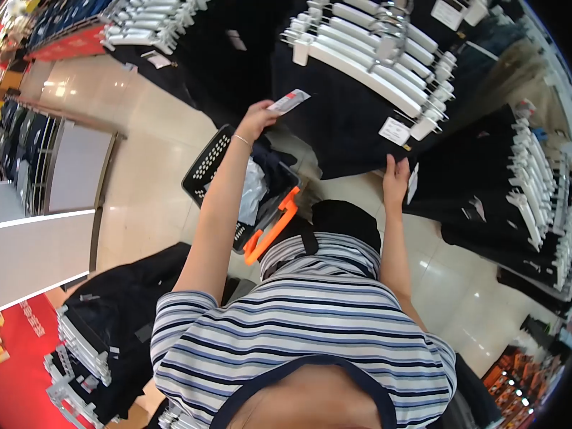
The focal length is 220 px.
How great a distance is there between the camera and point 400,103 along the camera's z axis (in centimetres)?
28.0

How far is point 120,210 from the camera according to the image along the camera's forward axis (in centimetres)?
162.2

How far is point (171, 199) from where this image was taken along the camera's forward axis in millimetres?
1641

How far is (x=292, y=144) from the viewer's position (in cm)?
140.8

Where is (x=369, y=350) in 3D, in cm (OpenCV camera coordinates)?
(9.1, 14.2, 18.7)

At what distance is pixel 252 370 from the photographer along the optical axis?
0.166 m

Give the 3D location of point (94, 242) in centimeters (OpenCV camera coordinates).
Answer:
(-195.1, 29.2, 160.9)

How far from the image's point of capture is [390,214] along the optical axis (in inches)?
17.16

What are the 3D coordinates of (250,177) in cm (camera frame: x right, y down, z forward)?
(-18.0, -18.8, 111.1)

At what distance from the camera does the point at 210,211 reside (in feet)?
1.220

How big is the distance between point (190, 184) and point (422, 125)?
3.211ft

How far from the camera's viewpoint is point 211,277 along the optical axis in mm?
296

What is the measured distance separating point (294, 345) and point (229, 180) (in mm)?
316

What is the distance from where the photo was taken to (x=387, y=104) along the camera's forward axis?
298 millimetres

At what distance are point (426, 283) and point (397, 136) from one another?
1.783 m
